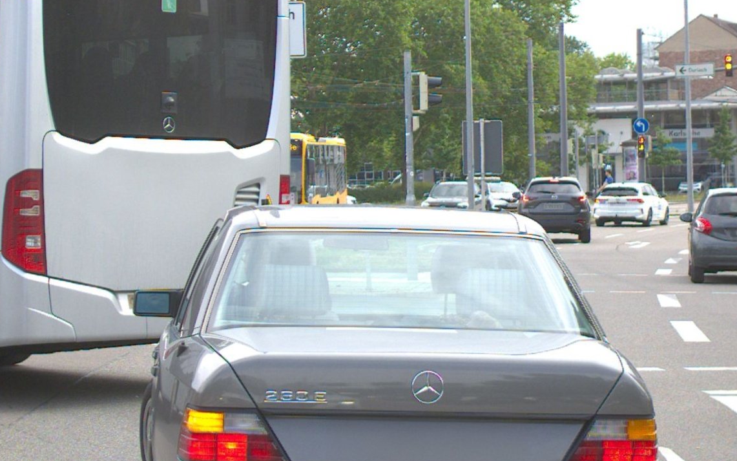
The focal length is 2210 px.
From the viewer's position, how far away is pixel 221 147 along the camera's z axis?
1503 cm

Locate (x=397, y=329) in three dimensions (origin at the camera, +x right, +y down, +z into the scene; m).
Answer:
(0.09, 0.32, 7.28)

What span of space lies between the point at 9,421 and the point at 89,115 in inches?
80.1

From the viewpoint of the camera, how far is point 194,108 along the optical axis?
14.8 m

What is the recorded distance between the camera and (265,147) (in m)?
15.5

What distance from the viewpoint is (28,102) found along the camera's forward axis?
1416 cm

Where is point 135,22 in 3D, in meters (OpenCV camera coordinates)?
(-1.52, -1.35, 14.43)

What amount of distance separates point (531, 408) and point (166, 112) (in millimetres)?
8497

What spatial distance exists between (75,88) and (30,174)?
0.63 meters

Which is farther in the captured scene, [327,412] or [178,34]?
[178,34]

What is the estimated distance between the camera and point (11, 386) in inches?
640

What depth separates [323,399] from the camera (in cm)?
656

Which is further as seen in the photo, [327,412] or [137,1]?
[137,1]

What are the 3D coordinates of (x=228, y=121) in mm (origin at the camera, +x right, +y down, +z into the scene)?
(-957, -739, 15102)

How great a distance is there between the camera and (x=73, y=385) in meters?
16.4

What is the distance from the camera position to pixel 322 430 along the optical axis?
657cm

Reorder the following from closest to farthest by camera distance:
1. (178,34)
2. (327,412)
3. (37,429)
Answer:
(327,412) → (37,429) → (178,34)

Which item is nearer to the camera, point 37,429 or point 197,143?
point 37,429

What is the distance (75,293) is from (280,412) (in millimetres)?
7841

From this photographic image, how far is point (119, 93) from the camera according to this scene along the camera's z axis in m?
14.5

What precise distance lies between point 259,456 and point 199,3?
8.74m

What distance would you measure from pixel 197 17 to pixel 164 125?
81cm

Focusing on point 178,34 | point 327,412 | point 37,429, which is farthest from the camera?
point 178,34
